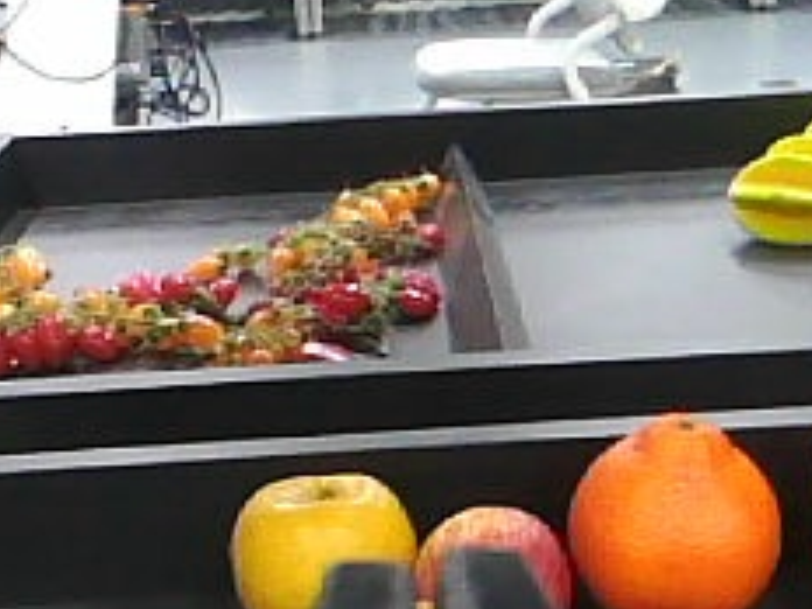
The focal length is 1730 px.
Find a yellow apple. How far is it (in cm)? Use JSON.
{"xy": [306, 523], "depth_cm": 73.2}
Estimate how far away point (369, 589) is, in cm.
11.1
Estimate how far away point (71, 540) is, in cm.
80.6
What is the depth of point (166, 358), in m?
1.136
